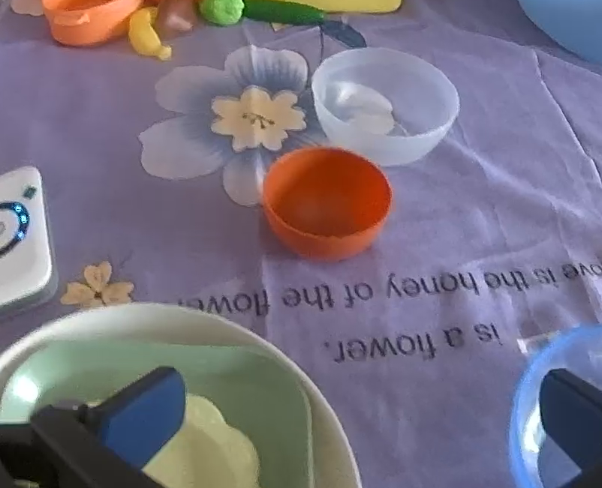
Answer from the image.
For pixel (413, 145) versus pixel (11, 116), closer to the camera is pixel (413, 145).
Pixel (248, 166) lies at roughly 34.0 centimeters from the camera.
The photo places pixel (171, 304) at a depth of 25.3 centimeters.
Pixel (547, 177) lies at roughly 34.4 centimeters from the camera.
